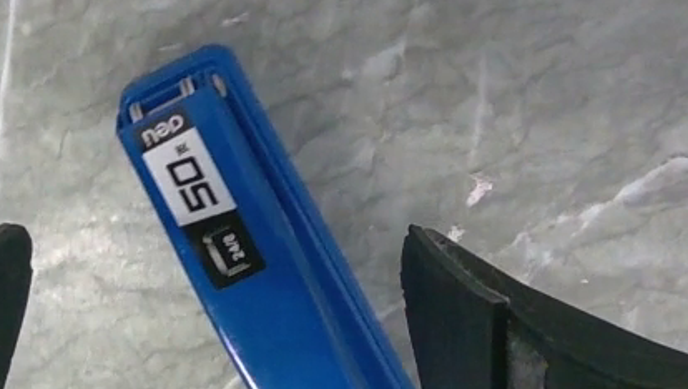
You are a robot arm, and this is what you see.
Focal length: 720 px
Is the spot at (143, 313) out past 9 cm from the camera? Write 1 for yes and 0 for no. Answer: 1
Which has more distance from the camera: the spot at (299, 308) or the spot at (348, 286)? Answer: the spot at (348, 286)
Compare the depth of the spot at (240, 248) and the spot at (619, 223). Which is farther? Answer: the spot at (619, 223)
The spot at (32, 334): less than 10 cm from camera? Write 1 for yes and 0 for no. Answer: 0
